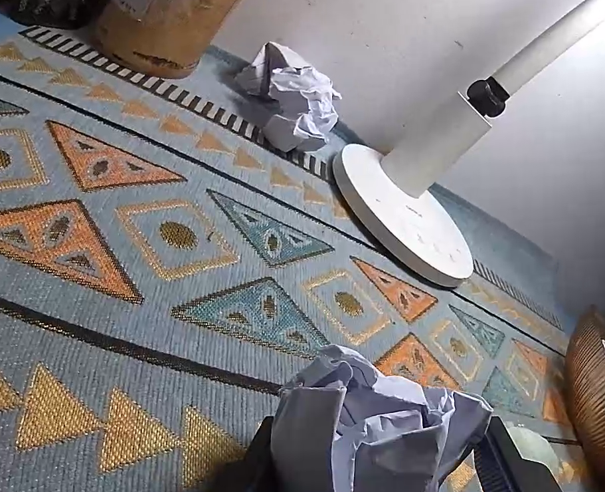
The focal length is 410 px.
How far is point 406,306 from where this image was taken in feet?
0.85

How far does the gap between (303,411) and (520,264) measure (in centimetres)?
51.0

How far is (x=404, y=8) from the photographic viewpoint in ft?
1.05

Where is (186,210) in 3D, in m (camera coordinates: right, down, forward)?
(-0.057, -0.019, 0.195)

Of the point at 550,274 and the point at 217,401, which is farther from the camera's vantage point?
the point at 550,274

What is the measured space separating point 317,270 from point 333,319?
0.03m

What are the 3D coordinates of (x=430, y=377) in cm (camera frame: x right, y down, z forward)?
(7.3, 7.5, 21.8)

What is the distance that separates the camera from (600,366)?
26.5 cm

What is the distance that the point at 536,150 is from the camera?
41.9cm

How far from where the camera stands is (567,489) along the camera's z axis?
21.9cm

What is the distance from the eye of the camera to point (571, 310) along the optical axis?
2.011 ft

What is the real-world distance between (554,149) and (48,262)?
1.636 ft

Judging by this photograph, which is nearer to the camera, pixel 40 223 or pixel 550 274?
pixel 40 223

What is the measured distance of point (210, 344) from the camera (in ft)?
0.49

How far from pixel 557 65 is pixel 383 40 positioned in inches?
7.56

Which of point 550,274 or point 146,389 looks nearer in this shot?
point 146,389

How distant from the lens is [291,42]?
1.121 feet

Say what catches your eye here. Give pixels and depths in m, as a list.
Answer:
- crumpled white paper ball (379,448): 0.083 m
